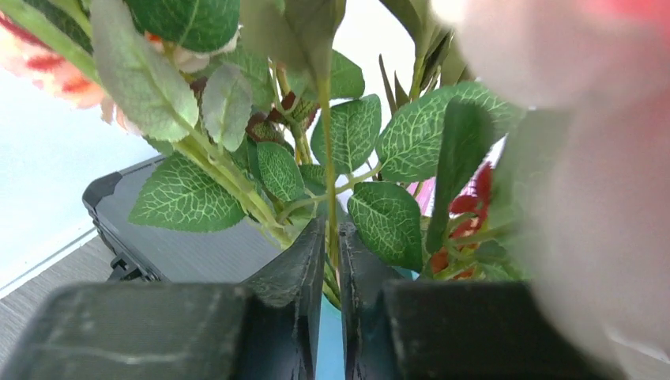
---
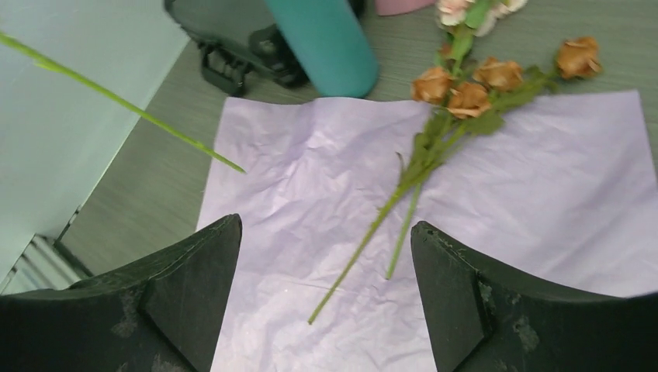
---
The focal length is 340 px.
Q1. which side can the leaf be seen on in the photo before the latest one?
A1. left

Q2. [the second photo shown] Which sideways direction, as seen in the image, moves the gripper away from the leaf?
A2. left

